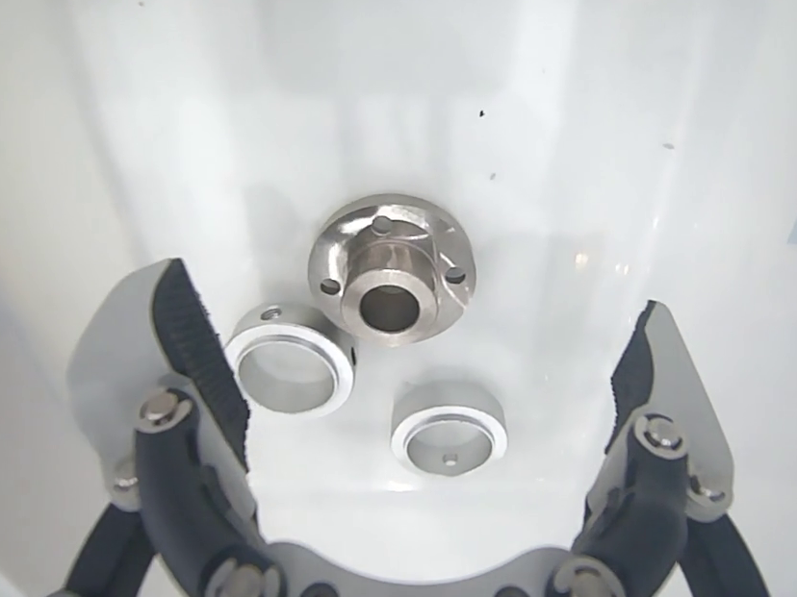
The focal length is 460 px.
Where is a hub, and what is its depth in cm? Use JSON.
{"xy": [392, 273], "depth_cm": 13.3}
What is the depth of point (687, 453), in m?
0.077
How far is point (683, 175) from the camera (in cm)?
14.3
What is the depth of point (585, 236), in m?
0.155
